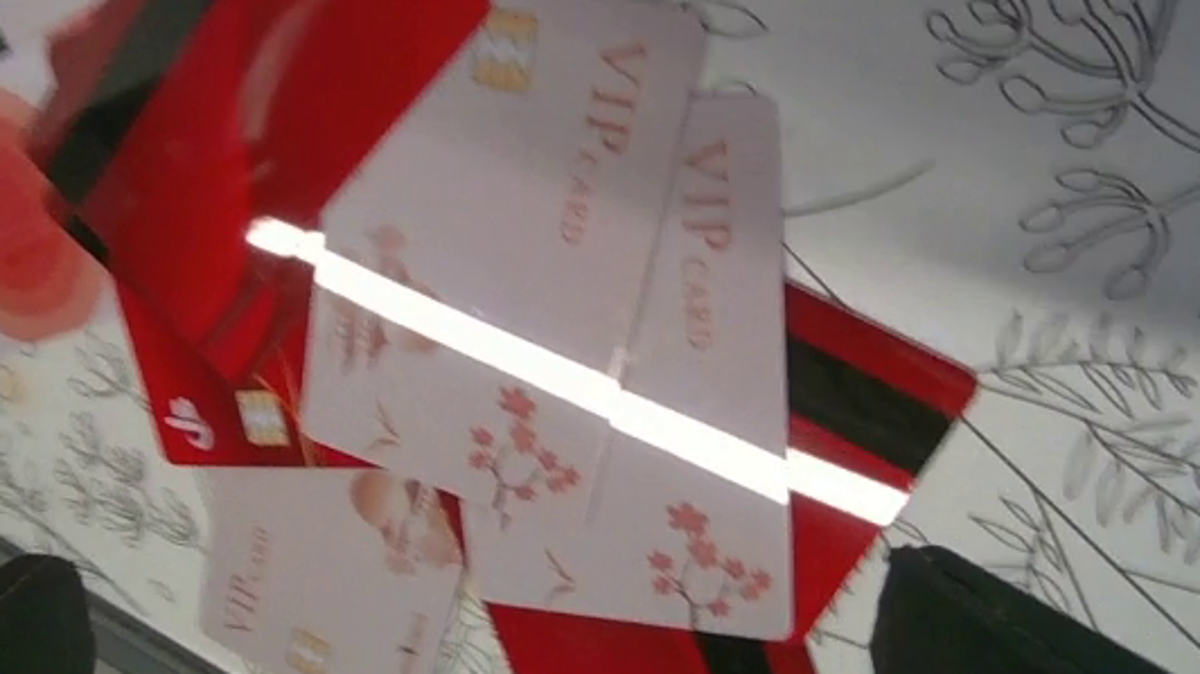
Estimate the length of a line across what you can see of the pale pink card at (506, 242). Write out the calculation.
True span ≈ 5.2 cm
Edge pixels: (336, 200), (644, 277)
Span in pixels = √((644 − 336)² + (277 − 200)²) = 317 px
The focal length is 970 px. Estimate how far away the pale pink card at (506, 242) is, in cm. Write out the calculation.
Distance from the camera = focal length × true span ÷ span in pixels = 970 × 5.2 ÷ 317 = 15.9 cm
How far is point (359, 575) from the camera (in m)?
0.19
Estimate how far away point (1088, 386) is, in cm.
12.6
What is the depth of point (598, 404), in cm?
15.3
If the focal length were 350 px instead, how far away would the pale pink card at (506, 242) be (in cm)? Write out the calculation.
Distance from the camera = focal length × true span ÷ span in pixels = 350 × 5.2 ÷ 317 = 5.7 cm
